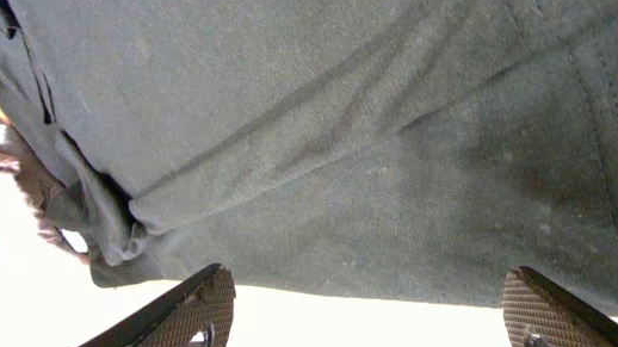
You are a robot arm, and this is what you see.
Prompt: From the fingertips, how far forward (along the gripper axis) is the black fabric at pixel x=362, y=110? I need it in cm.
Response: roughly 7.4 centimeters

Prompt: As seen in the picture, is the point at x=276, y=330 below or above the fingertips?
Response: below

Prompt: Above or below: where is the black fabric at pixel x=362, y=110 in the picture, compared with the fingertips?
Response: above

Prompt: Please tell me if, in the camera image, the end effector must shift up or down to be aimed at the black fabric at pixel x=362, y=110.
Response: up

